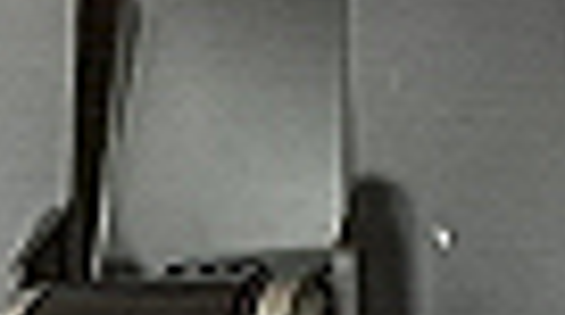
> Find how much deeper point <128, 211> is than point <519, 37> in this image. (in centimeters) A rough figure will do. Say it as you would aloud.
Eleven centimetres
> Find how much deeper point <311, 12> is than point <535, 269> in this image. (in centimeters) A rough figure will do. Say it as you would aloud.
Eight centimetres
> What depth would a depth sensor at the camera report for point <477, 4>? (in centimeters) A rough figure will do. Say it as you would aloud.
Forty-three centimetres
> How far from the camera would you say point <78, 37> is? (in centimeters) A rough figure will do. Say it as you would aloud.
Fifty-two centimetres
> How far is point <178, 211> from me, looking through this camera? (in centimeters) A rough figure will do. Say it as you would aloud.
Fifty-one centimetres
